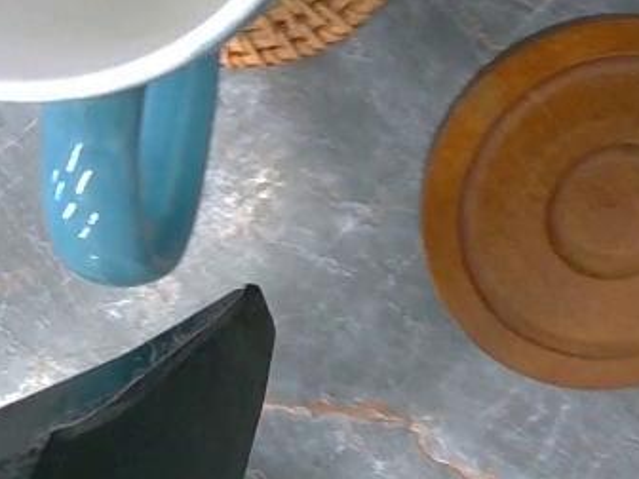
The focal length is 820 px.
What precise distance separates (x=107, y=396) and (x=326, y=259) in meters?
0.143

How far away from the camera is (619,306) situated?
22.8cm

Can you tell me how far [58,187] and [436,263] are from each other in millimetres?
118

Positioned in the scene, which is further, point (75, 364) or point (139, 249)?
point (75, 364)

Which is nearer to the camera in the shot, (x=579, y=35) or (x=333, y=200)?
(x=579, y=35)

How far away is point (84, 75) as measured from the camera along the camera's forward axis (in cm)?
11.2

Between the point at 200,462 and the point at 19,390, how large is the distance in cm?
16.2

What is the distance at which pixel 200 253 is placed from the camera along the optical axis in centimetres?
24.4

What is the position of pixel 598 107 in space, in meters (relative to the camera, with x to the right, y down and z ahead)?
(0.073, -0.035, 0.206)

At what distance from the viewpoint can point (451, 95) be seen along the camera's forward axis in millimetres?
218

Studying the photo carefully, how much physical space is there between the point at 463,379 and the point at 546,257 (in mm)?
50

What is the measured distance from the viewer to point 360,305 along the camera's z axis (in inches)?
9.66

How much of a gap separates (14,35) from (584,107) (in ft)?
0.451

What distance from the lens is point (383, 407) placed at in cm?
25.8

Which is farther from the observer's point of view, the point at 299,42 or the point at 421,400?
the point at 421,400

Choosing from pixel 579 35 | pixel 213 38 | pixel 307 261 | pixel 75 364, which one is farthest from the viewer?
pixel 75 364

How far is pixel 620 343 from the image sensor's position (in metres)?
0.233

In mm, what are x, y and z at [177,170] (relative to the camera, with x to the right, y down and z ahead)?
(-25, -13, 161)

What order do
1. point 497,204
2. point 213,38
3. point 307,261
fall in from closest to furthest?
point 213,38 < point 497,204 < point 307,261

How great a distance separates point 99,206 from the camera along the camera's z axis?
13.6 centimetres

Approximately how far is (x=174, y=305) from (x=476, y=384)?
0.305 feet

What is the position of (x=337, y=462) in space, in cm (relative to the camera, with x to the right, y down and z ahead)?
(0.7, 7.1, 26.8)

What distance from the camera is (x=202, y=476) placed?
12.1cm
